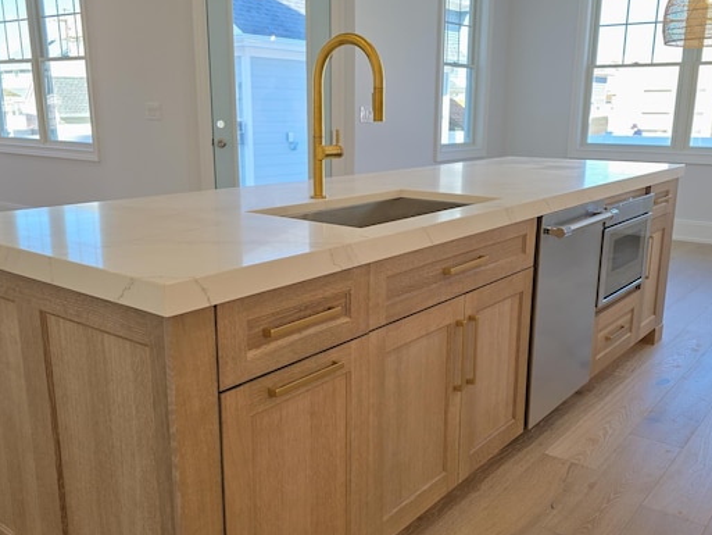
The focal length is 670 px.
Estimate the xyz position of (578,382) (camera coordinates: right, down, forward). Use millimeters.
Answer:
(859, 446, 2560)

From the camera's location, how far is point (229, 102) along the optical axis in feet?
15.2

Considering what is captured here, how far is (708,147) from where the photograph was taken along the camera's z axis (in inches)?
230

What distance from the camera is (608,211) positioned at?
8.17 feet

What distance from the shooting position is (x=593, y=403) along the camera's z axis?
2.69 m

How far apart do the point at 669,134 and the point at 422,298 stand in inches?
209

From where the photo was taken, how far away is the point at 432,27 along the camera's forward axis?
5.57 m

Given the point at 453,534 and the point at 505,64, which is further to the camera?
the point at 505,64

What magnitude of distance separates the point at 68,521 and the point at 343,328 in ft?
2.28

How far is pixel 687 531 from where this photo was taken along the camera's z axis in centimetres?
185

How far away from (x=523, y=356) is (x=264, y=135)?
3.41 m

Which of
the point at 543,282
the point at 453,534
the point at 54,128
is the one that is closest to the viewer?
the point at 453,534

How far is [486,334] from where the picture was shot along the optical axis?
1.94m

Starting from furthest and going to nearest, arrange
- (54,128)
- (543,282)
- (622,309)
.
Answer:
(54,128), (622,309), (543,282)

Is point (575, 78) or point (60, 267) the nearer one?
point (60, 267)

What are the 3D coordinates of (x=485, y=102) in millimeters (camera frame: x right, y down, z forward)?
(1280, -1636, 6622)

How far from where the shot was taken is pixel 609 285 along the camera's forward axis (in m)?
2.66

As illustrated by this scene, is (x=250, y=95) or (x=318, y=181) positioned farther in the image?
(x=250, y=95)

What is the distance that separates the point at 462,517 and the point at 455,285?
0.69m

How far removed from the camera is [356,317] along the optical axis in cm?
143

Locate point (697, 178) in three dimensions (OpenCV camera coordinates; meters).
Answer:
(3.04, -0.79, 5.92)

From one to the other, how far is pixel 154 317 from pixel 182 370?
0.32ft

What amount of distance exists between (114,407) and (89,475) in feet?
0.66
